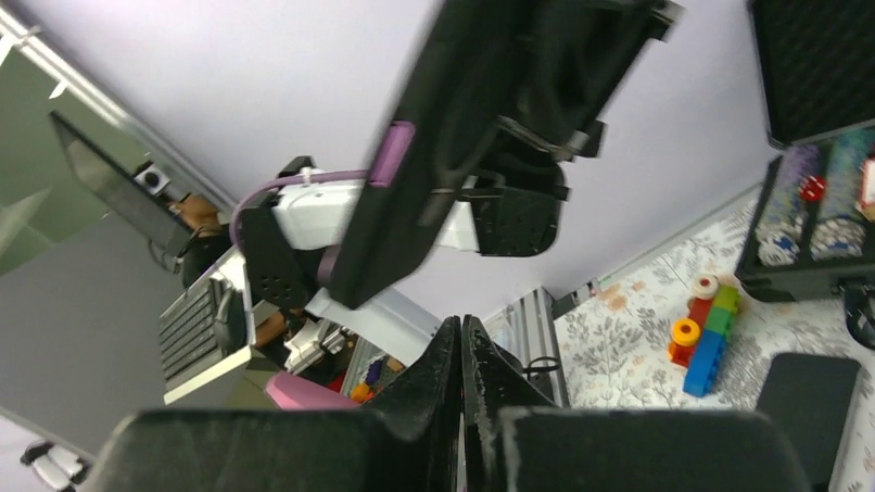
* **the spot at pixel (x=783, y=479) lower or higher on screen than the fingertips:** Lower.
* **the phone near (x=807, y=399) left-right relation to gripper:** Right.
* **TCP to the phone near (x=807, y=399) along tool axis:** 9.0cm.
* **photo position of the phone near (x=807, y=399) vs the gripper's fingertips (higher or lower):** Lower.
